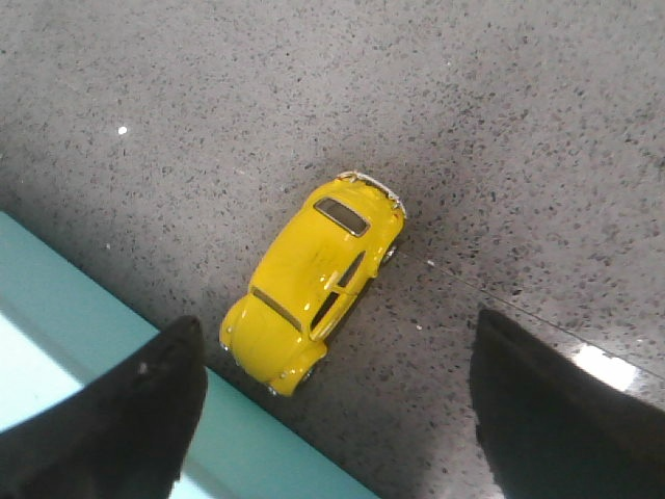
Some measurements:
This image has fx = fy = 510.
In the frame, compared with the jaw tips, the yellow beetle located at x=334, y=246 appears higher.
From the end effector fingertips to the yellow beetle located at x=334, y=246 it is 9.8 cm.
